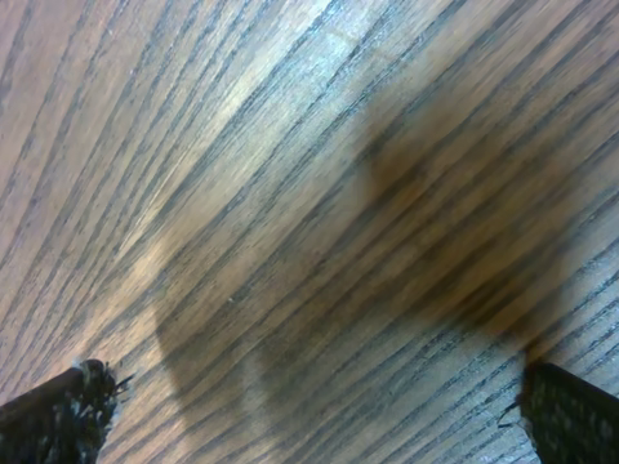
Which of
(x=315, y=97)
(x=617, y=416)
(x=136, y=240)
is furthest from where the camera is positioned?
(x=136, y=240)

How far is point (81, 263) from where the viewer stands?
11.9 centimetres

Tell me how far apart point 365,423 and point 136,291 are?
7.2 centimetres

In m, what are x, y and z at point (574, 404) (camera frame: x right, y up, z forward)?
(0.050, -0.032, 0.076)

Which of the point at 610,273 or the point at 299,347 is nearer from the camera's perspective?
the point at 610,273

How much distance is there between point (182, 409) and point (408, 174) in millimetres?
94

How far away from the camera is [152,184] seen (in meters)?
0.106

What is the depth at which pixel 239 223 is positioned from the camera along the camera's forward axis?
103 mm

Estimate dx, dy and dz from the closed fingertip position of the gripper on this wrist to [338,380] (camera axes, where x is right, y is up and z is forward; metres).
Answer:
(0.004, -0.004, 0.013)

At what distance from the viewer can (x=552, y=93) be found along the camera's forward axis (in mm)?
79

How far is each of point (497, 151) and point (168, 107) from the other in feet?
0.244

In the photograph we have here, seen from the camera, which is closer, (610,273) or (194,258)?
(610,273)

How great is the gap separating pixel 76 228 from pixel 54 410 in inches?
2.15

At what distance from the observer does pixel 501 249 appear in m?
0.089

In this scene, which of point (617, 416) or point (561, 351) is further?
point (561, 351)

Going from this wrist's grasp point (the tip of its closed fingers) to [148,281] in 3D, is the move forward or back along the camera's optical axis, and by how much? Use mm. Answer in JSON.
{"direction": "forward", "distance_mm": 20}

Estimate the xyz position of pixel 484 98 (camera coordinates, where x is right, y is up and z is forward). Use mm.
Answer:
(35, 27, 82)

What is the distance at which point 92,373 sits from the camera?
89mm

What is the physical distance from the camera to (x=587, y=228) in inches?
3.29

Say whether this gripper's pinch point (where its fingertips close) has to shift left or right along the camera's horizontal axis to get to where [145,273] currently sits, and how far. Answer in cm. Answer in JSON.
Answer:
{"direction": "left", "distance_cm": 4.8}

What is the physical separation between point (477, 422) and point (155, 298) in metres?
0.090

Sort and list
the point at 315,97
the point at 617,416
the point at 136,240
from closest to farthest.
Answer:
the point at 617,416 → the point at 315,97 → the point at 136,240

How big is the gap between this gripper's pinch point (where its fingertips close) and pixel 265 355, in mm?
23

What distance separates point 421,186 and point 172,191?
0.198ft

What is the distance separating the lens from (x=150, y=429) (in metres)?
0.130

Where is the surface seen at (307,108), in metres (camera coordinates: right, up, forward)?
(0.000, 0.027, 0.091)

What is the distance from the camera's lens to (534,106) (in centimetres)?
8.0
